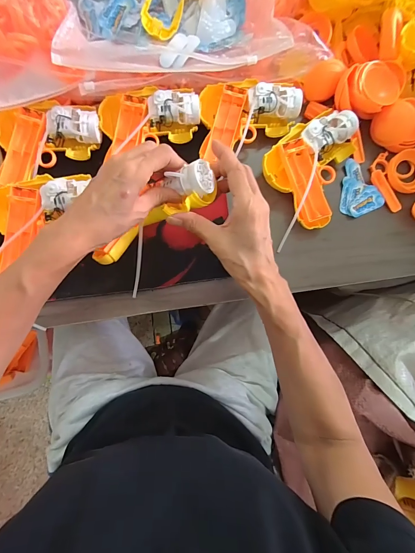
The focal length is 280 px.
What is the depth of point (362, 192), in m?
0.393
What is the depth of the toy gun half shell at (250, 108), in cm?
39.2
